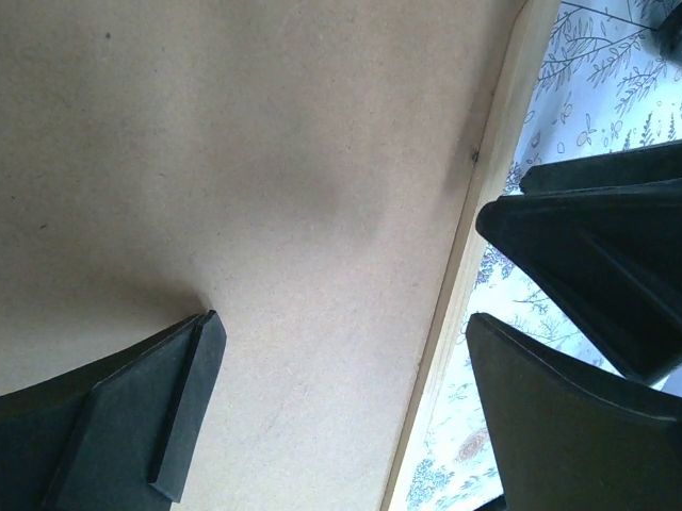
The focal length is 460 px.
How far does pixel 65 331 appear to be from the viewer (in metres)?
0.126

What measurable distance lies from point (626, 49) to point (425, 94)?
139 millimetres

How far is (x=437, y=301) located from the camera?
0.735 feet

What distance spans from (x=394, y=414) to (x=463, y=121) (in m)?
0.159

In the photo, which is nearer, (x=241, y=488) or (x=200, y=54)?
(x=200, y=54)

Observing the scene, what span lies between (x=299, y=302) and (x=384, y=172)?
57 mm

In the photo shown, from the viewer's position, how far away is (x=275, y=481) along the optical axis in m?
0.214

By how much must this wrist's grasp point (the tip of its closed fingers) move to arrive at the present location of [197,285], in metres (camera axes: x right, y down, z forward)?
(-0.044, -0.011, -0.005)

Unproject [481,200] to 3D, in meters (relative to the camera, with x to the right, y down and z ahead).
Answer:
(0.061, -0.024, 0.198)

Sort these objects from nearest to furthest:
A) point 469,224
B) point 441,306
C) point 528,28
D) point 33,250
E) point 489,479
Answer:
1. point 33,250
2. point 528,28
3. point 469,224
4. point 441,306
5. point 489,479

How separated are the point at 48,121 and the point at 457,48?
12.7cm

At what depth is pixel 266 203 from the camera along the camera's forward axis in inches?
5.67

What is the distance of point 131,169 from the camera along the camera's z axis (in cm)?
11.7

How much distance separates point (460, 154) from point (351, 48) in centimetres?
7.0

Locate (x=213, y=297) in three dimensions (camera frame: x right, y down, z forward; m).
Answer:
(-0.041, 0.014, 0.149)

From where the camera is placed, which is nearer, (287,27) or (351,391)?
(287,27)

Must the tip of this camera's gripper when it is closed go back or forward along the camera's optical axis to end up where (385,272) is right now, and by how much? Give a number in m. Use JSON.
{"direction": "forward", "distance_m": 0.041}

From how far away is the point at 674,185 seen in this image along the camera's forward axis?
131mm

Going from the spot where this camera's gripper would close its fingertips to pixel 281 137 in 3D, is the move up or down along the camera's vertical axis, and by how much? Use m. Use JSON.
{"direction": "up", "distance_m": 0.055}

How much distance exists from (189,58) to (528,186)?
0.170 meters

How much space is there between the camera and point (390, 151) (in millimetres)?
162

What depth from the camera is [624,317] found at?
0.488 feet

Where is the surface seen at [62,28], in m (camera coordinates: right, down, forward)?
(-0.059, -0.048, 0.097)

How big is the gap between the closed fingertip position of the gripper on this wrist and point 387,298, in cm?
5.4

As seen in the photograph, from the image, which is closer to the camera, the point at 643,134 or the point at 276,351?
the point at 276,351

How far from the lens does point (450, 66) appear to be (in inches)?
6.30

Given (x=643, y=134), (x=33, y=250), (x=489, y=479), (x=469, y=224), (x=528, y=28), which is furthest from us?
(x=489, y=479)
